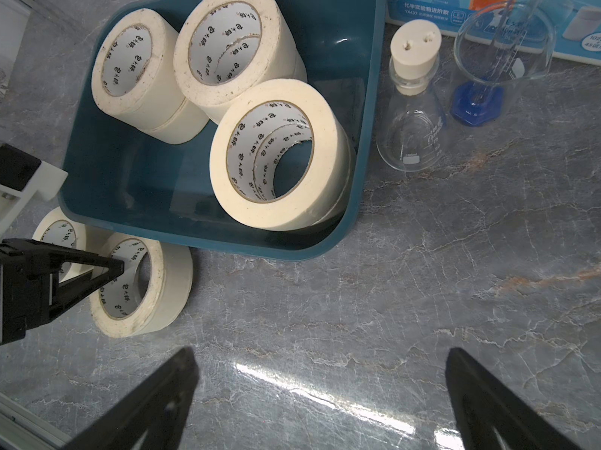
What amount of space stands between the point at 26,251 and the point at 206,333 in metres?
0.171

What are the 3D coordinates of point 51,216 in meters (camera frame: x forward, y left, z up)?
(0.379, 0.345, 0.011)

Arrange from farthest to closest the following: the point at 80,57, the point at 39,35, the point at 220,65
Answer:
the point at 39,35, the point at 80,57, the point at 220,65

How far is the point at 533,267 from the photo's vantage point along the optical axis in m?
0.189

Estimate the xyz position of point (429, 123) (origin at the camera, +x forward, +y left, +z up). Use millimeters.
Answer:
(182, -97, 71)

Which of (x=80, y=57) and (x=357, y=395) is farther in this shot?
(x=80, y=57)

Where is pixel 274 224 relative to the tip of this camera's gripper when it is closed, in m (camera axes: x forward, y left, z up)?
(0.099, 0.026, 0.049)

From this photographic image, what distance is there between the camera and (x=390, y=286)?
9.01 inches

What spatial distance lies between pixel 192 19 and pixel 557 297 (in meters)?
0.397

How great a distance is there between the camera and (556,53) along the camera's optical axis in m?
0.191

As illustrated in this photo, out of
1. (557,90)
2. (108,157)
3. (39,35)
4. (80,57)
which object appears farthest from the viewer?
(39,35)

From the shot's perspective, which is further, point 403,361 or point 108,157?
point 108,157

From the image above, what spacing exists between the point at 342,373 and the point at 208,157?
276 millimetres

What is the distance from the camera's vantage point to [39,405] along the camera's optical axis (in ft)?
1.265

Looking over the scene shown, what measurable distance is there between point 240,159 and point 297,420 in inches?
9.27

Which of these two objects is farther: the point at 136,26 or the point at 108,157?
the point at 108,157

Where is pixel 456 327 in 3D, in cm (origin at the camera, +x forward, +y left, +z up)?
(20.4, -13.1, -8.0)

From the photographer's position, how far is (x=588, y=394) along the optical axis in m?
0.168

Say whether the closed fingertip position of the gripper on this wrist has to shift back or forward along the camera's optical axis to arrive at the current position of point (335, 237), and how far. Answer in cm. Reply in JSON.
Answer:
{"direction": "forward", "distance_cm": 8.4}

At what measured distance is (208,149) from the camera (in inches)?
13.04

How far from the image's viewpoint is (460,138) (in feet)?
0.726

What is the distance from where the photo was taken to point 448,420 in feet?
0.652

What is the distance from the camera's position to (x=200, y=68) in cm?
26.6

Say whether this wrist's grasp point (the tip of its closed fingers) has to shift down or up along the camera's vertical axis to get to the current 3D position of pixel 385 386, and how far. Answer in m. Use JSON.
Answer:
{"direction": "down", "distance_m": 0.083}

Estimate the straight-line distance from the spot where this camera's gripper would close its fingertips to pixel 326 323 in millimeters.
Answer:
157

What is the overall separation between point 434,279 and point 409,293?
2.4 centimetres

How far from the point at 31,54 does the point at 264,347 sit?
749 mm
